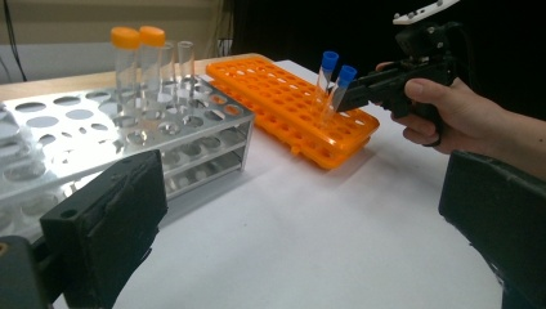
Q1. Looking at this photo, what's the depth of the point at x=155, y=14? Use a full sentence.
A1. The camera sees the point at x=155, y=14 at a depth of 151.1 centimetres.

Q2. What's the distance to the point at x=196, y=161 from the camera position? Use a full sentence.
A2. The point at x=196, y=161 is at a depth of 25.1 centimetres.

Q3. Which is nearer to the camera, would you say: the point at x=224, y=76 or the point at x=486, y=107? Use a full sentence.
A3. Of the point at x=224, y=76 and the point at x=486, y=107, the one in front from the camera's view is the point at x=486, y=107.

